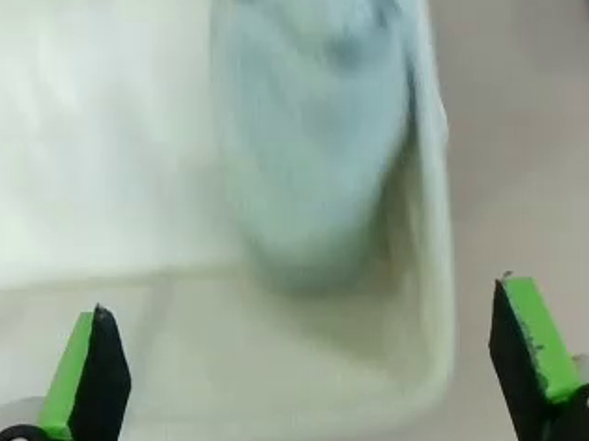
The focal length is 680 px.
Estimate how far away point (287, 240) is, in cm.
27.7
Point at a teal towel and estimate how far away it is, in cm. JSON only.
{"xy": [315, 27], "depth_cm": 20.2}
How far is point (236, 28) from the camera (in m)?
0.221
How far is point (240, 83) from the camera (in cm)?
22.6
